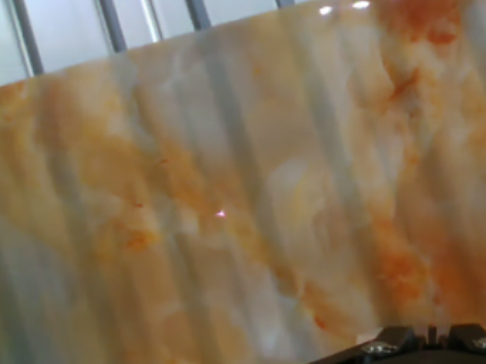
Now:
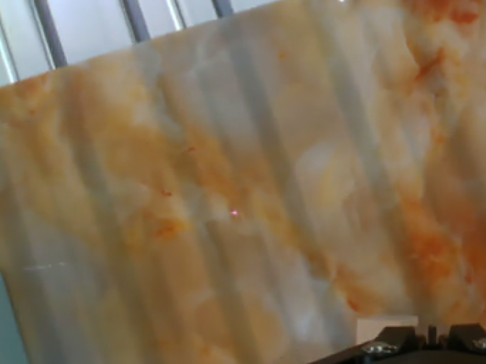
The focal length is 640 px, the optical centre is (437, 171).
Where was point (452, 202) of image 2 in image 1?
[423, 223]
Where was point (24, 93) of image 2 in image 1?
[1, 99]
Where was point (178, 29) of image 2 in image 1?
[155, 40]
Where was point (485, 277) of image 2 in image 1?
[453, 300]
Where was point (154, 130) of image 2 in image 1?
[128, 141]
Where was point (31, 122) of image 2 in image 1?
[7, 130]
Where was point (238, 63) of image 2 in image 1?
[213, 76]
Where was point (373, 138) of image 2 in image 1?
[346, 156]
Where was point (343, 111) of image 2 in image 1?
[317, 128]
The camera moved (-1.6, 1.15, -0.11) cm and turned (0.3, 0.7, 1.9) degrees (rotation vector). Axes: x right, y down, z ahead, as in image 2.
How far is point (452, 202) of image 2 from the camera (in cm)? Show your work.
Match in image 1: (423, 223)
Lens distortion: small
Corrected for the turn = (423, 223) rotated by (-0.3, -0.7, -1.9) degrees = (417, 227)
Parallax in x = 417 - 452 = -35 px
Pixels from centre = 417 - 437 = -20 px
Depth = (focal length * move right - pixels from centre * move ahead) / parallax = (640 * (-1.6) - (-20) * (-0.11)) / (-35) = (-1024 - 2.2) / (-35) = -1026.2 / (-35) = 29.3 cm
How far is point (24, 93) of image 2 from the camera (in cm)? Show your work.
Match in image 1: (1, 99)
Lens distortion: small
Corrected for the turn = (1, 99) rotated by (-0.3, -0.7, -1.9) degrees = (-12, 117)
Parallax in x = -12 - 24 = -36 px
Pixels from centre = -12 - 437 = -449 px
Depth = (focal length * move right - pixels from centre * move ahead) / parallax = (640 * (-1.6) - (-449) * (-0.11)) / (-36) = (-1024 - 49.39) / (-36) = -1073.39 / (-36) = 29.8 cm
